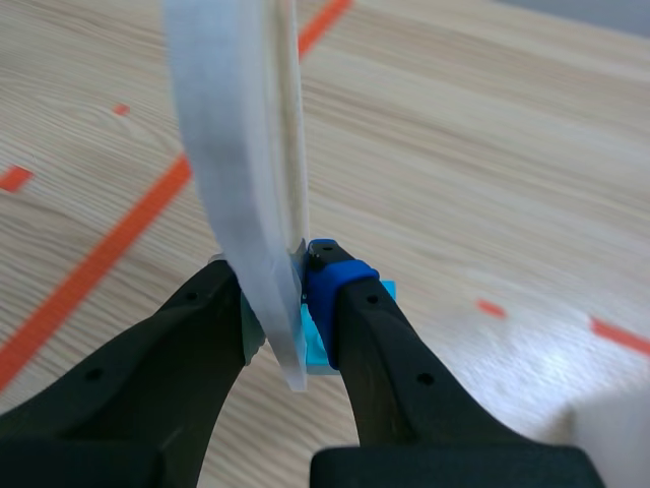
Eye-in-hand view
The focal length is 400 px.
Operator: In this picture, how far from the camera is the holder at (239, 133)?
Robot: Roughly 5.8 centimetres from the viewpoint.
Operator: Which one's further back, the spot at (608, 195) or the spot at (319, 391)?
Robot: That would be the spot at (608, 195).
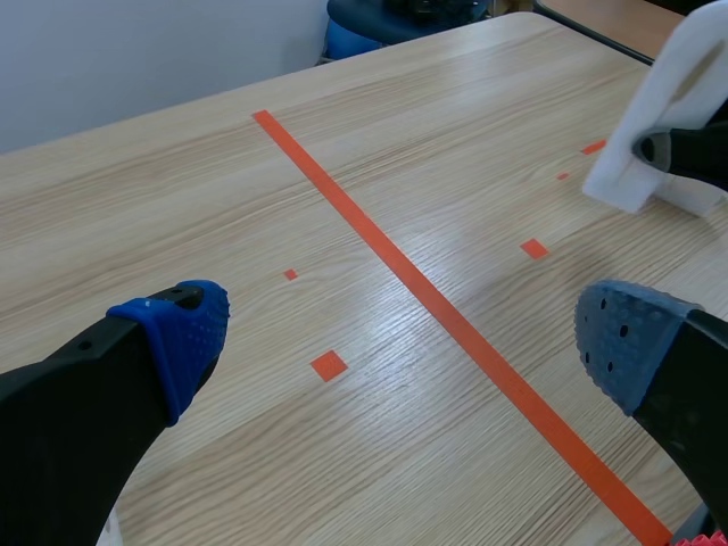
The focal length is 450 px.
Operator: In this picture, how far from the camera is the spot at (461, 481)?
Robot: Roughly 27.6 centimetres from the viewpoint.
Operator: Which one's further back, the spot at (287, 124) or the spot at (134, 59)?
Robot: That would be the spot at (134, 59).
